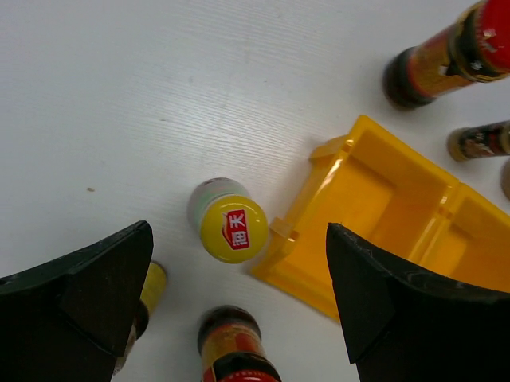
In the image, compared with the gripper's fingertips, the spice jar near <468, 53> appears higher.
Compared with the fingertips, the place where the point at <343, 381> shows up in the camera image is lower.
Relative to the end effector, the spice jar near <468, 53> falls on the right.
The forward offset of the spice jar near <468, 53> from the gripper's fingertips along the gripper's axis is 165 millimetres.
